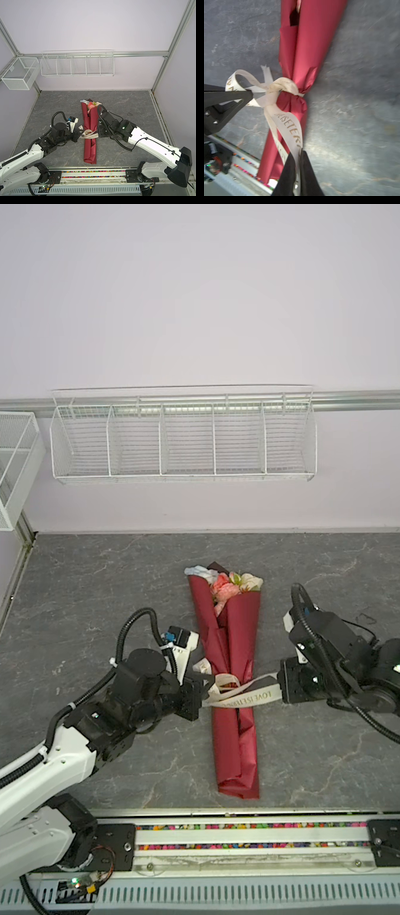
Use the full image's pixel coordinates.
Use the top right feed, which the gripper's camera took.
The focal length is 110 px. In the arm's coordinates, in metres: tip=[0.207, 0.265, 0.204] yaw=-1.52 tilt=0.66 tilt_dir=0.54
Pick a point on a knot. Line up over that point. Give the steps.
Knot: at (284, 86)
Where the gripper would land: (322, 123)
Gap right in the picture ~ -0.075 m
Gap up in the picture ~ 0.082 m
Picture right, in the arm's axes = (cos(yaw), sin(yaw)) = (cos(-1.52), sin(-1.52)) = (0.051, -0.999)
Picture up, in the arm's axes = (-sin(yaw), cos(yaw)) = (0.999, 0.051)
Move = gap right * picture right + gap up * picture up = -0.075 * (0.051, -0.999) + 0.082 * (0.999, 0.051) = (0.078, 0.079) m
New position = tip + move = (0.207, 0.265) + (0.078, 0.079) = (0.285, 0.344) m
Length of the move = sqrt(0.078**2 + 0.079**2) = 0.111 m
Already lined up (within 0.02 m)? 0.111 >= 0.02, so no
